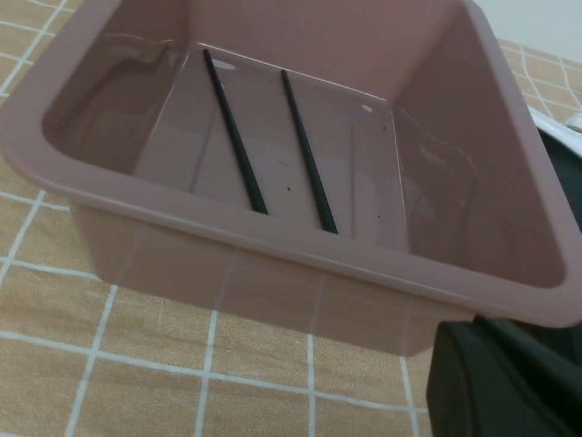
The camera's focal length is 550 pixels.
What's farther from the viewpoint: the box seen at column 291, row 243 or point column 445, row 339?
the box seen at column 291, row 243
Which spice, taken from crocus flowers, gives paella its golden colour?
Saffron.
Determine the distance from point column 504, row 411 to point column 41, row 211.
241 millimeters
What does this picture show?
It shows a pinkish-brown open container with two thin black sticks lying inside, on a tan surface marked with a grid of pale lines.
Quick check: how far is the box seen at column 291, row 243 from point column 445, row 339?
80 millimeters
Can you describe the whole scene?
A pinkish-brown, open-topped container with sloping sides sits on a tan surface crossed by pale grid lines. Two thin black sticks lie side by side on its floor. Dark shapes show at the lower right corner, and part of a white and dark object is visible at the right edge.
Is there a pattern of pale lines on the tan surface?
Yes, a grid of lines.
